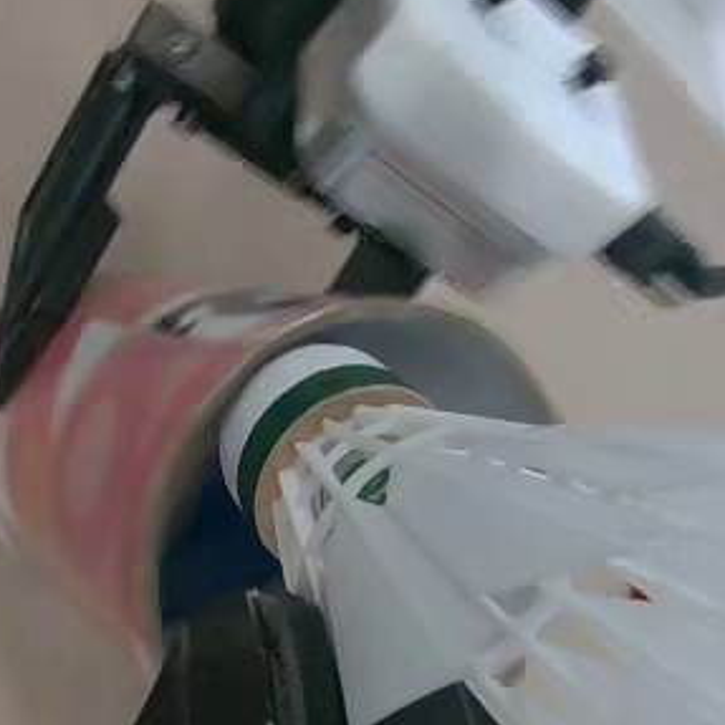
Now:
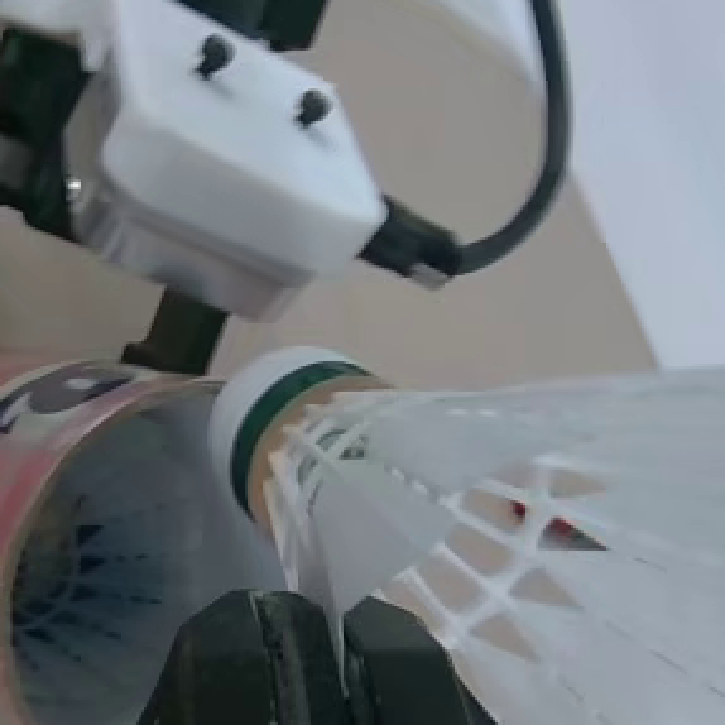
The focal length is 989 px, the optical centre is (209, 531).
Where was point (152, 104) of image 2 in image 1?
[426, 21]
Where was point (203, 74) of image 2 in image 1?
[486, 3]
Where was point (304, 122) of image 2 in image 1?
[582, 82]
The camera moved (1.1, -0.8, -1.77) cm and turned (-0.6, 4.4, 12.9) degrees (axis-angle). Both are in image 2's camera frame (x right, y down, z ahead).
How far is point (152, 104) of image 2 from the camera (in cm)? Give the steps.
In image 1: (426, 21)
Lens distortion: small
With the camera's turn undone = (426, 21) rotated by (0.6, -4.4, -12.9) degrees = (230, -14)
Disparity in y = -14 - 104 = -118 px
Pixels from centre = -14 - 531 = -545 px
Depth = (focal length * move down - pixels from centre * move ahead) / disparity = (989 * (-0.8) - (-545) * (-1.77)) / (-118) = (-791.2 - 964.65) / (-118) = -1755.85 / (-118) = 14.9 cm
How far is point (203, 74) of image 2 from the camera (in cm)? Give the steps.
In image 1: (486, 3)
Lens distortion: too large to triangulate
Depth ~ 15.4 cm
